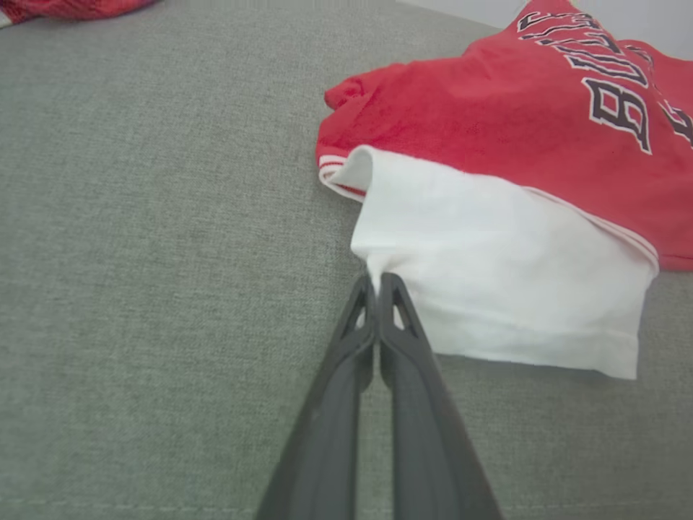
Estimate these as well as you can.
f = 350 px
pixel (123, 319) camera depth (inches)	4.9
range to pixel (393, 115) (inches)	6.1
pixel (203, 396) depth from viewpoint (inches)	4.6
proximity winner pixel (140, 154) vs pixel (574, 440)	pixel (574, 440)
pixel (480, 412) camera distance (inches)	4.8
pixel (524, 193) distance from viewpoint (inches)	5.5
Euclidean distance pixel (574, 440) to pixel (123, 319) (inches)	6.7
